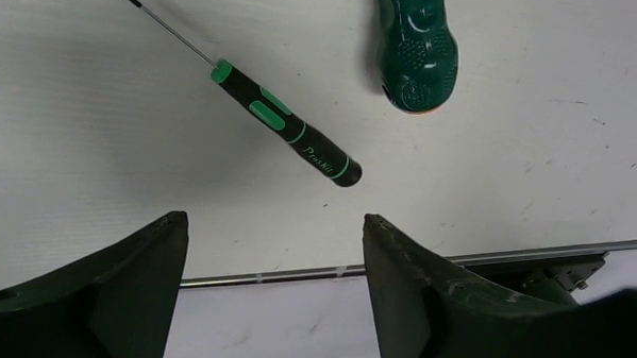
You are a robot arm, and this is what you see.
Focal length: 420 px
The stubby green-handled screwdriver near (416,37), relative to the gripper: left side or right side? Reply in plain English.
Right, I think.
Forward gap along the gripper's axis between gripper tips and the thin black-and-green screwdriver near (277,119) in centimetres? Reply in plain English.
Something like 5.9 centimetres.
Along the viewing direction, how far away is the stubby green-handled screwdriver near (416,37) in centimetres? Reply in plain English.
About 16.5 centimetres.
